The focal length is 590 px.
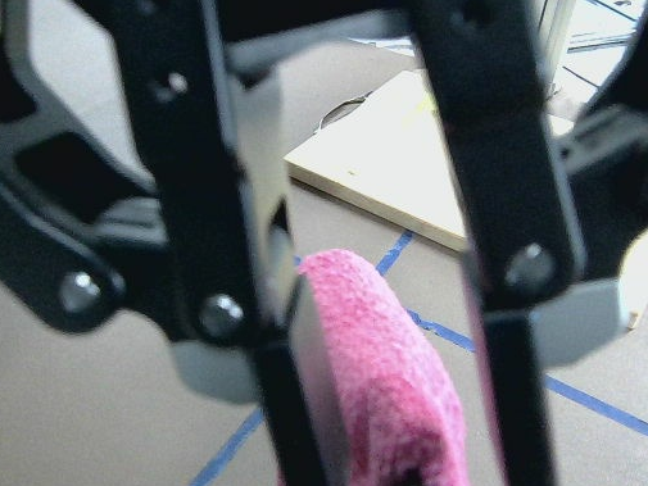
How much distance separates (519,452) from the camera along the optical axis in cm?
9.3

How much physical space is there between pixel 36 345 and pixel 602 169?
0.416 metres

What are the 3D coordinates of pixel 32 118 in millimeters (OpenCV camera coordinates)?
(-44, -19, 88)

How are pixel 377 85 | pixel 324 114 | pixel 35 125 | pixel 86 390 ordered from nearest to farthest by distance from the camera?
pixel 35 125, pixel 86 390, pixel 324 114, pixel 377 85

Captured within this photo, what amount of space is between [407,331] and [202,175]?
0.084 m

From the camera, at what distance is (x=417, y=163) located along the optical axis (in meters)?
0.559

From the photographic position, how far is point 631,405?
0.386m

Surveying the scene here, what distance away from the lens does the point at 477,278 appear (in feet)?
0.271

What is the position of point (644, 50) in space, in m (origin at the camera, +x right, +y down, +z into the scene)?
(0.045, -0.027, 0.083)

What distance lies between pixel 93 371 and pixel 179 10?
37.5 cm

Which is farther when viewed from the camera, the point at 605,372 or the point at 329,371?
the point at 605,372

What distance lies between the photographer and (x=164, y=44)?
0.069 metres

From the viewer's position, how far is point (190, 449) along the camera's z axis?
1.174 ft

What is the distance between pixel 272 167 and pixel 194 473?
0.302 metres

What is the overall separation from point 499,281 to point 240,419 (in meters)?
0.320

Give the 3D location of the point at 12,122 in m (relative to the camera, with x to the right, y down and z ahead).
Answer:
(-0.045, -0.018, 0.086)

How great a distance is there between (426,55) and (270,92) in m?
0.031

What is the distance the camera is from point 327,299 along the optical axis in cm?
15.1

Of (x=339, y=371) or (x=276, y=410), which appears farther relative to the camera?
(x=339, y=371)

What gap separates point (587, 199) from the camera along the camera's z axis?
81 mm

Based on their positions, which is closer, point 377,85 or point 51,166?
point 51,166

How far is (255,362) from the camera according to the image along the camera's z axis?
0.288ft

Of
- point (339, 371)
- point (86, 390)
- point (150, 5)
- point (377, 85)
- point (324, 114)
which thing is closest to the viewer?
point (150, 5)
